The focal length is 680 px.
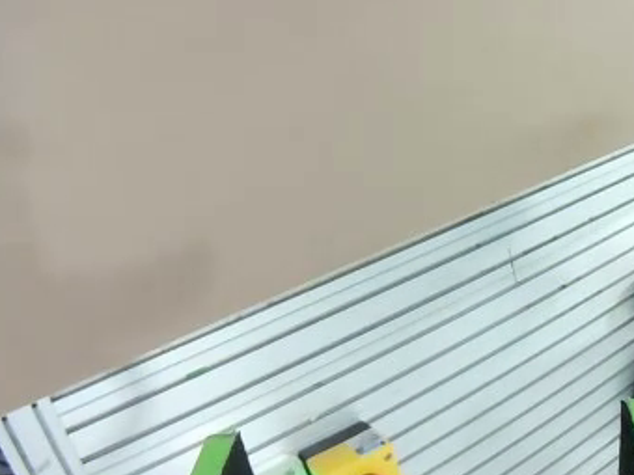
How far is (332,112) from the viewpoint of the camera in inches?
17.60

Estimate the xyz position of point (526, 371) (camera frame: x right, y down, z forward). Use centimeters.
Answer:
(23.5, 15.3, 73.1)

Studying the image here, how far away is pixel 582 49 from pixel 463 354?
33.5cm

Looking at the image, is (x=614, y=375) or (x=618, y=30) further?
(x=614, y=375)

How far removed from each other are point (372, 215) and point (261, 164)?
0.288 feet

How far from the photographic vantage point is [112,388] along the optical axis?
1.808 feet

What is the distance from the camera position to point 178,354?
57.2 cm

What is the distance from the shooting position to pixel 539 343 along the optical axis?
73.2 centimetres

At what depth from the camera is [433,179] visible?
486 mm

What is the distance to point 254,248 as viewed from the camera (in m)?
0.44

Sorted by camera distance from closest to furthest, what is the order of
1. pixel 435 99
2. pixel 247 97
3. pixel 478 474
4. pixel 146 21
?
pixel 146 21
pixel 247 97
pixel 435 99
pixel 478 474

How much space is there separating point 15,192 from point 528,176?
0.38m

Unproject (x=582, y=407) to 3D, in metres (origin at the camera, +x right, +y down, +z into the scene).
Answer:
(0.326, 0.213, 0.779)

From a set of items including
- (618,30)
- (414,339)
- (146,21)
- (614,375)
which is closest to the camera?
(146,21)

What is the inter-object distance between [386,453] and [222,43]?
39.1cm

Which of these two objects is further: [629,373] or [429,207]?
[629,373]

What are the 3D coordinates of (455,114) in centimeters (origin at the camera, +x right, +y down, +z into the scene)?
(10.1, -9.1, 48.7)

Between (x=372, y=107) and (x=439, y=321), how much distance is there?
11.41 inches

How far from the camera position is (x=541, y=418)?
0.75 meters

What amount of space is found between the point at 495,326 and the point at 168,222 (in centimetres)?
41.6

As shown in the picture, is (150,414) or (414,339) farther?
(414,339)

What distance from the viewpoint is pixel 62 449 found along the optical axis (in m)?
0.54

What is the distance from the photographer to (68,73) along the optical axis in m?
0.38
